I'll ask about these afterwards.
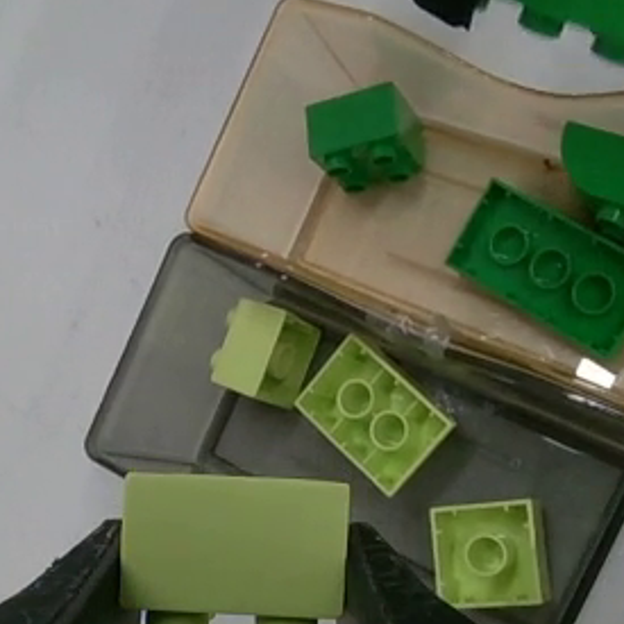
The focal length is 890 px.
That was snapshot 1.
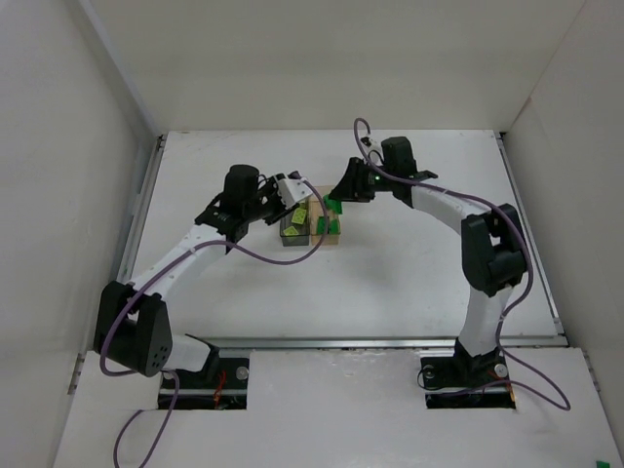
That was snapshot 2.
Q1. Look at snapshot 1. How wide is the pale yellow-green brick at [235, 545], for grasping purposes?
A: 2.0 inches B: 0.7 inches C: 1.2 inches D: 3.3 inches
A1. B

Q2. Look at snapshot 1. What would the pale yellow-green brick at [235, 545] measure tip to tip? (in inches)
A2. 1.2 inches

